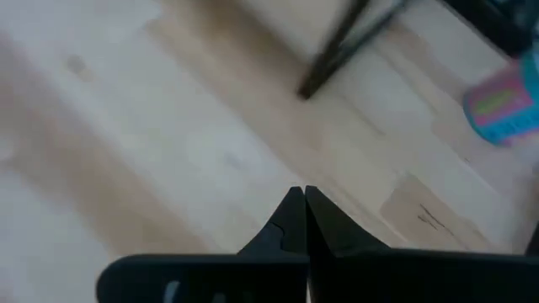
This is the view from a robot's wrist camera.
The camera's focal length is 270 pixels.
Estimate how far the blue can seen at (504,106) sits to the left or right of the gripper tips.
right by 6.3 inches
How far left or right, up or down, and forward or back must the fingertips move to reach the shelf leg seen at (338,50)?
right by 1.4 inches, up by 2.2 inches, forward by 4.3 inches
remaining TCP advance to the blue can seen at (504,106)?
about 4.0 inches
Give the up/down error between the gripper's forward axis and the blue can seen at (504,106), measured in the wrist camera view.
up by 0.7 inches
